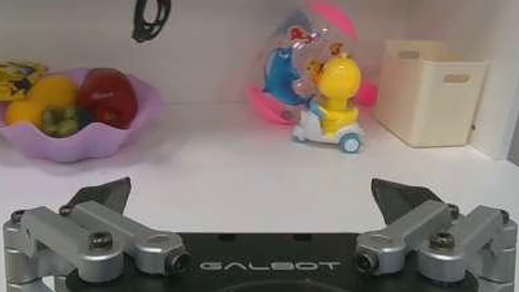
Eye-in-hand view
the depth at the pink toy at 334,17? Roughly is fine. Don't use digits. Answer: sixty-eight centimetres
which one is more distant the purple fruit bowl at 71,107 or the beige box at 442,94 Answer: the beige box
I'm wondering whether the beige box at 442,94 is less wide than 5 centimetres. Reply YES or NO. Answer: NO
